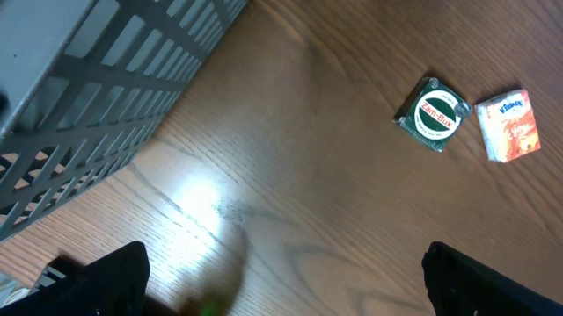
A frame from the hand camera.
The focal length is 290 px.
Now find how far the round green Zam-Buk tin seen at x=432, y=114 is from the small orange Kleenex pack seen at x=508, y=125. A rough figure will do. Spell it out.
nine centimetres
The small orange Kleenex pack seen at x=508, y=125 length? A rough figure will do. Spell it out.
eight centimetres
